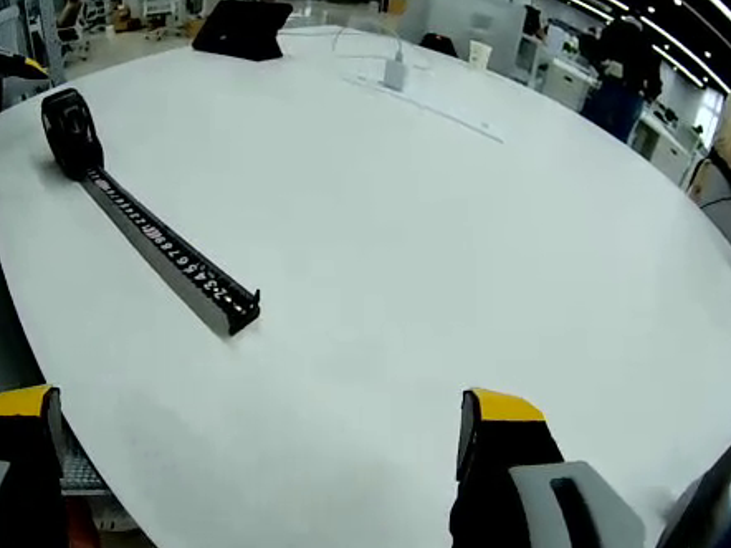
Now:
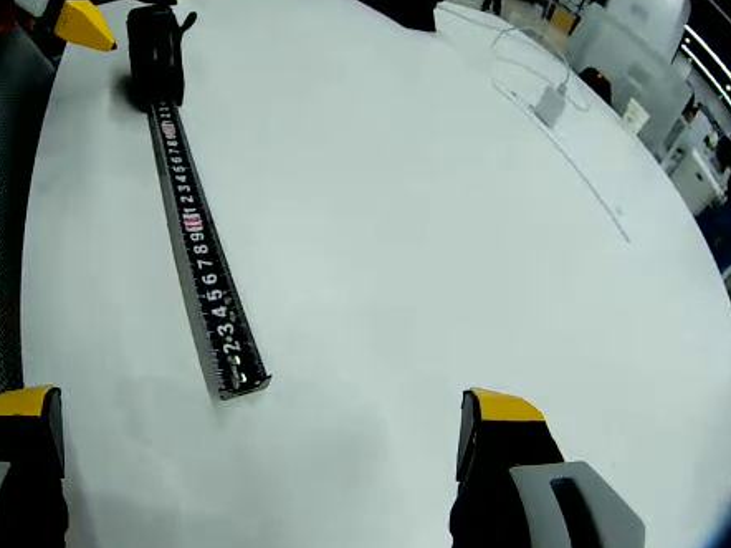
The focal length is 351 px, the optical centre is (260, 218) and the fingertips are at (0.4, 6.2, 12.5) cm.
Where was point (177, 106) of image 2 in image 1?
[102, 168]
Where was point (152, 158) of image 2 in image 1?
[97, 210]
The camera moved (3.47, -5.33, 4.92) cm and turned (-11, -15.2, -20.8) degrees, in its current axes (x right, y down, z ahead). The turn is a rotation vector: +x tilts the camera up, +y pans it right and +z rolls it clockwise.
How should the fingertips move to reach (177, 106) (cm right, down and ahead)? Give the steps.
Match in image 1: (102, 168)
Lens distortion: too large to triangulate
Estimated depth ~ 28.6 cm
Right of the camera ~ -7.1 cm
Down from the camera ~ -9.6 cm
Offset = (right, down, depth) - fingertips = (-7.1, -9.6, 28.6) - (0.4, 6.2, 12.5) = (-7.5, -15.8, 16.1) cm
Between the fingers? no
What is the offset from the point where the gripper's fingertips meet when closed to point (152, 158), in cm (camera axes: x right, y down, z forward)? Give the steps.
Match in image 1: (97, 210)
Lens distortion: too large to triangulate
Estimated depth ~ 24.9 cm
Right of the camera ~ -8.0 cm
Down from the camera ~ -4.5 cm
Offset = (right, down, depth) - fingertips = (-8.0, -4.5, 24.9) - (0.4, 6.2, 12.5) = (-8.4, -10.7, 12.4) cm
Between the fingers? no
